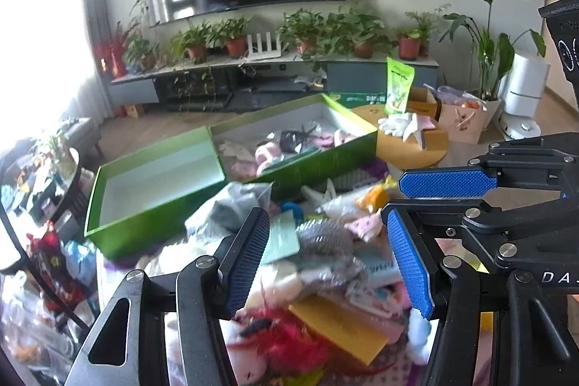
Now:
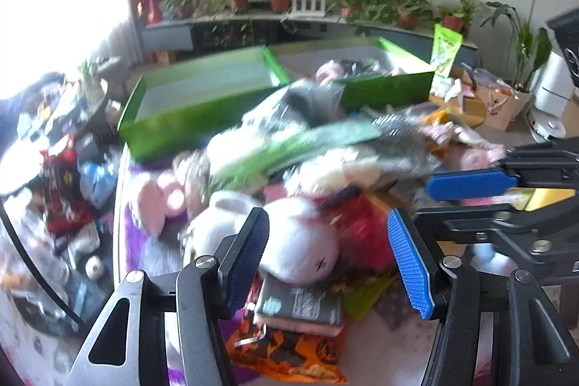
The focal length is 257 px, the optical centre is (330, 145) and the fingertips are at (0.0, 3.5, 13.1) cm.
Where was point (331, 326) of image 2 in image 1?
out of view
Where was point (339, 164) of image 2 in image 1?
[259, 286]
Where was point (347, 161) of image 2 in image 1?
[266, 283]
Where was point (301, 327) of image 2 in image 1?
out of view
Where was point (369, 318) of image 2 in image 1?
out of view
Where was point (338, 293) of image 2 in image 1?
out of view
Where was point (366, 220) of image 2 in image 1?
[282, 342]
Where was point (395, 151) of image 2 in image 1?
[318, 259]
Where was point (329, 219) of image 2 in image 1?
[250, 343]
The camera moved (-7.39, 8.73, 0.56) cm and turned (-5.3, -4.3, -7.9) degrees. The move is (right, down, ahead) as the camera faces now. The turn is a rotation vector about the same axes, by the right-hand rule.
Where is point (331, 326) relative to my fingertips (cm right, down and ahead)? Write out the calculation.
Same point in image 1: out of view, so can't triangulate
Depth by eye ≈ 14.7 cm
Right of the camera ≈ 0.1 cm
Down from the camera ≈ 12.6 cm
From the fingertips = (right, down, depth) - fingertips = (0.1, 12.6, 14.7) - (0.0, 3.5, 13.1) = (0.1, 9.1, 1.6) cm
Would closing now pinch that exact spot? no
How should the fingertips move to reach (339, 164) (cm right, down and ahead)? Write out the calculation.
Same point in image 1: (259, 286)
Lens distortion: too large to triangulate
Depth by eye ≈ 22.0 cm
Right of the camera = (x - centre x) · depth / focal length = (339 - 330) · 22.0 / 257 = 0.8 cm
Down from the camera = (y - centre y) · depth / focal length = (164 - 145) · 22.0 / 257 = 1.6 cm
From the fingertips = (right, down, depth) - fingertips = (0.8, 1.6, 22.0) - (0.0, 3.5, 13.1) = (0.8, -1.9, 8.9) cm
Would closing now pinch that exact spot? no
